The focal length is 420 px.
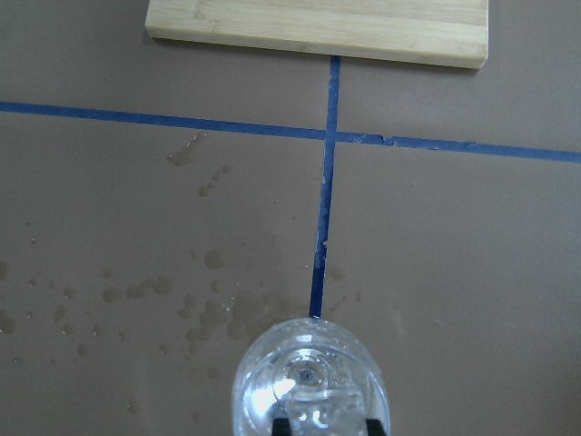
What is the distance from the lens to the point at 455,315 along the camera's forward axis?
366 millimetres

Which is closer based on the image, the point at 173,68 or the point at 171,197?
the point at 171,197

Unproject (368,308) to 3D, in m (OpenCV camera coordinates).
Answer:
(0.067, 0.080, 0.368)

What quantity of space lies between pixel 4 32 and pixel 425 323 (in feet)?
1.635

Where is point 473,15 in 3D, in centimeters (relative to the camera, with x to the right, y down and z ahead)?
(17.5, -19.3, 40.3)

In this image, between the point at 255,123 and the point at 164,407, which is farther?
the point at 255,123

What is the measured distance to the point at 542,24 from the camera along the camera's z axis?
0.421 metres

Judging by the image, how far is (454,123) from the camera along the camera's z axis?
40.1cm

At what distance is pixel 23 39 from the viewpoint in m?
0.422

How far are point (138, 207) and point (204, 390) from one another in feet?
0.565

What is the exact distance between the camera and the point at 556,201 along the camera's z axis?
38.5 centimetres

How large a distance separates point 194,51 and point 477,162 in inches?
11.60

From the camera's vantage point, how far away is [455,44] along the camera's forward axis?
1.304ft

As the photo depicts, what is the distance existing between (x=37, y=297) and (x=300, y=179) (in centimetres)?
25.8

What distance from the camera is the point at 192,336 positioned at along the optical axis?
0.364 meters

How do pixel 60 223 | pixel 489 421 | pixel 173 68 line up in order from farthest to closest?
pixel 173 68, pixel 60 223, pixel 489 421

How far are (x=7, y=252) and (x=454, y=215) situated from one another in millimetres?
407

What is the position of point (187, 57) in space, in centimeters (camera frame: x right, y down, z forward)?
(-10.3, -15.8, 41.6)

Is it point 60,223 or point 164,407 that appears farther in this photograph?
point 60,223

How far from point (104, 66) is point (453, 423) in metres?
0.458

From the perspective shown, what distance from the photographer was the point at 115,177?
0.393 m

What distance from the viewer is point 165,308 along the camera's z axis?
36.9cm

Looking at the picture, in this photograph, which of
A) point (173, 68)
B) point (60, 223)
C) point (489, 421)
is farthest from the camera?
point (173, 68)
